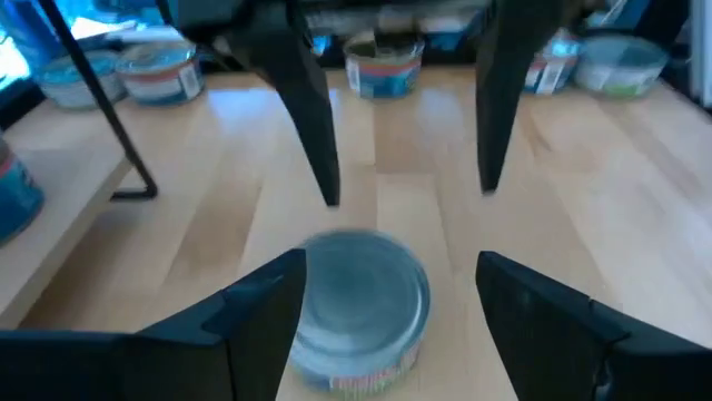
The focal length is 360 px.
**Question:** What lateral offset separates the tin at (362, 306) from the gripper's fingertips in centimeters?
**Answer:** Left by 0.9 centimeters

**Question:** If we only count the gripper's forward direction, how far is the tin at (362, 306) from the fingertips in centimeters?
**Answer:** Roughly 4.7 centimeters

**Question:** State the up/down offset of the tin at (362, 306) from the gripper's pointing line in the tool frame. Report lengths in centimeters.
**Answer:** Down by 4.9 centimeters

